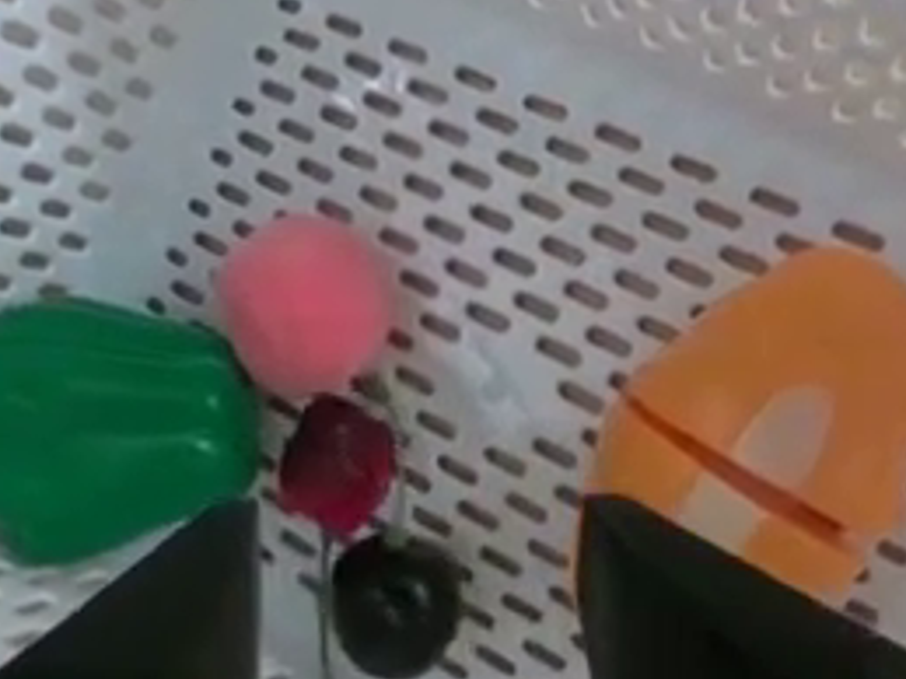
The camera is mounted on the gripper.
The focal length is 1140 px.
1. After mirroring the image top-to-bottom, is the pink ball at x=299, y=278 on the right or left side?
Left
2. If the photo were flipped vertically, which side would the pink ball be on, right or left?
Left
